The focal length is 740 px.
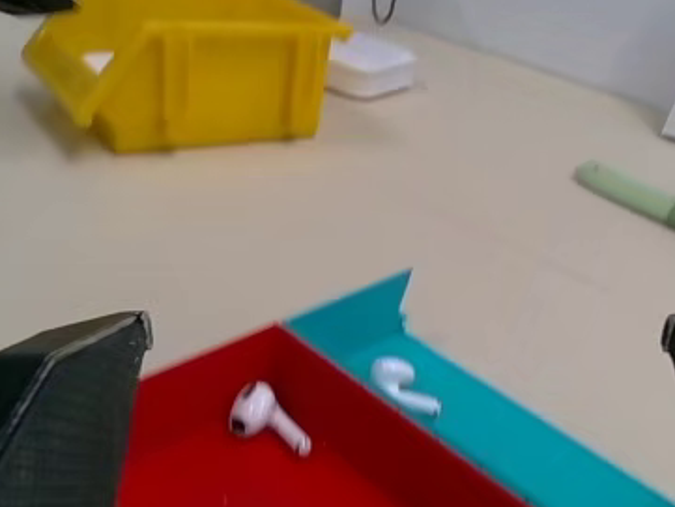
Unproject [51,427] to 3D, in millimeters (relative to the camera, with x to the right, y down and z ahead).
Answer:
(-27, 17, 70)

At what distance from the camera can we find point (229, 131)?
497 mm

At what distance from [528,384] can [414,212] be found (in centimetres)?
17.7

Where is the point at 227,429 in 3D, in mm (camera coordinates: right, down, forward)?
(-39, 63, 259)

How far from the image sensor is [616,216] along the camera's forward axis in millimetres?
495

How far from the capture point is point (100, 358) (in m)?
0.083

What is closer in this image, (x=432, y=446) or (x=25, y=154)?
(x=432, y=446)

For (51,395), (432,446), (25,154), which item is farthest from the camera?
(25,154)

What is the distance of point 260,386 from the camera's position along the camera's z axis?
262mm

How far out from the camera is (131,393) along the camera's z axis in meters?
0.097

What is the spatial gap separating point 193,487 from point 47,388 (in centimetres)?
17.6

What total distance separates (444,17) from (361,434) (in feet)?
2.376

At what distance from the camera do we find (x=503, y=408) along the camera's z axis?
287 mm

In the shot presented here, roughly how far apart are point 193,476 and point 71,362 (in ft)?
0.575

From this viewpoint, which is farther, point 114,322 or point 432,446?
point 432,446

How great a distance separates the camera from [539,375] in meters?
0.312

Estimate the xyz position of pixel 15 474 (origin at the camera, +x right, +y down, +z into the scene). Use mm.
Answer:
(-28, 19, 63)

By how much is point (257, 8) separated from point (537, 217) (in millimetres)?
259

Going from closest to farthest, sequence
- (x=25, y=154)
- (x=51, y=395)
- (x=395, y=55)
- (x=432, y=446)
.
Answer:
1. (x=51, y=395)
2. (x=432, y=446)
3. (x=25, y=154)
4. (x=395, y=55)

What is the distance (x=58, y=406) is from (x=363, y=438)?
0.182m

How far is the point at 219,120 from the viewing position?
487mm

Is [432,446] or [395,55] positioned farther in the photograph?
[395,55]

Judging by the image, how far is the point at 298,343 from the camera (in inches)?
9.99
